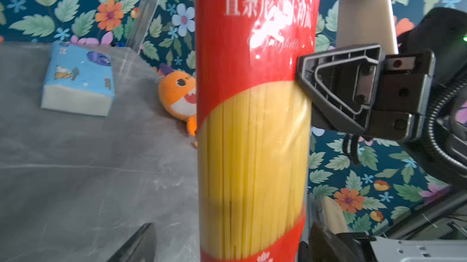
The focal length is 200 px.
Query: If the bag near 255,125 were picked up and set down at the orange plush toy, which way would it have moved across the image: left or right?
Result: Left.
Query: For the orange plush toy to end up at the blue-and-white tissue pack, does it shift right or left?
Result: Left.
Query: The bag near 255,125 remains still. In the picture, must the blue-and-white tissue pack travel down or up to get to it?
Result: Down.
